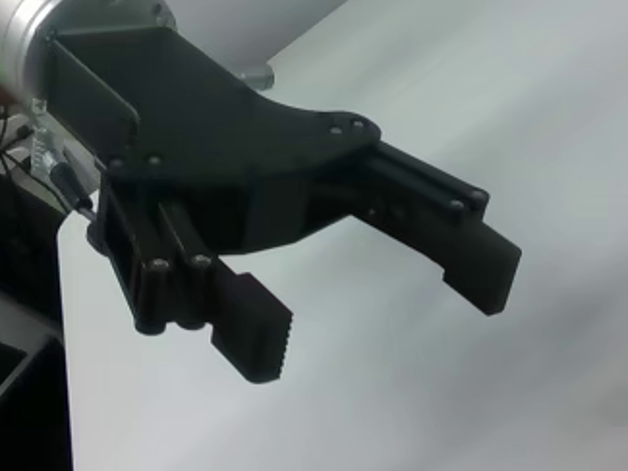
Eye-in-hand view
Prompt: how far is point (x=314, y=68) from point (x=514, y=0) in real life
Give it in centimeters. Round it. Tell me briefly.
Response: Point (x=514, y=0) and point (x=314, y=68) are 15 centimeters apart.

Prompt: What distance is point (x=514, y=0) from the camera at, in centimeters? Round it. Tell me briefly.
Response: Point (x=514, y=0) is at a depth of 60 centimeters.

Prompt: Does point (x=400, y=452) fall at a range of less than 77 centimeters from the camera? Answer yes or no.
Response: Yes

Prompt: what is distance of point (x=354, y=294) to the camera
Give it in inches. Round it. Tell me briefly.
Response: In camera coordinates, point (x=354, y=294) has a depth of 18 inches.

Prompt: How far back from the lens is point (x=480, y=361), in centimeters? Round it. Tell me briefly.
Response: The distance between the lens and point (x=480, y=361) is 39 centimeters.

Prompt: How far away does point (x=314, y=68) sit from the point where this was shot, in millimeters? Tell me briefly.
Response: Point (x=314, y=68) is at a depth of 704 millimeters.

